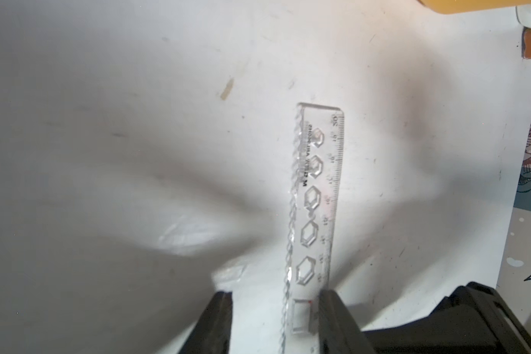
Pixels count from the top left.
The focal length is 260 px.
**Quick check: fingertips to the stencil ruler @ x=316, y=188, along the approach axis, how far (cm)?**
In the pointing direction, the distance still to close between the jaws and the stencil ruler @ x=316, y=188 is 4.2 cm.

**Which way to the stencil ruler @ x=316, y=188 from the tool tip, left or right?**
The stencil ruler @ x=316, y=188 lies to the gripper's right.

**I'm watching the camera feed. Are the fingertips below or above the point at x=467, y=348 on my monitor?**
The fingertips appear above the point at x=467, y=348 in the image.

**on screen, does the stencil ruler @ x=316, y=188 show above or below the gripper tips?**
The stencil ruler @ x=316, y=188 appears above the gripper tips in the camera image.

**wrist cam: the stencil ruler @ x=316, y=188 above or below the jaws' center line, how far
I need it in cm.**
Measured in the wrist cam image, the stencil ruler @ x=316, y=188's vertical distance from the end effector's aim line is 1.8 cm up.

